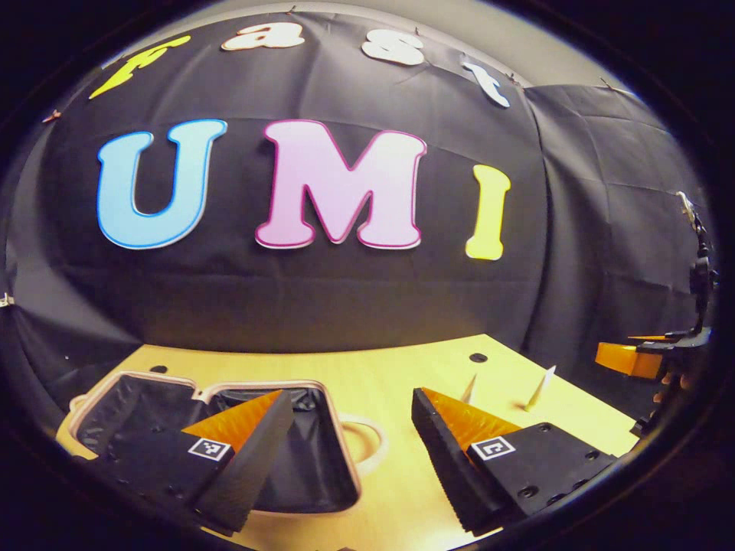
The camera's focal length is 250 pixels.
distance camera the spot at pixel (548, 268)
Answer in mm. 747
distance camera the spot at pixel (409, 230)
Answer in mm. 545
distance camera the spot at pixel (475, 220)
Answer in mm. 613
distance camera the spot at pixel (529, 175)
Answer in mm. 665
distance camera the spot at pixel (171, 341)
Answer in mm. 456
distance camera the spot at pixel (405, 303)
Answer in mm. 605
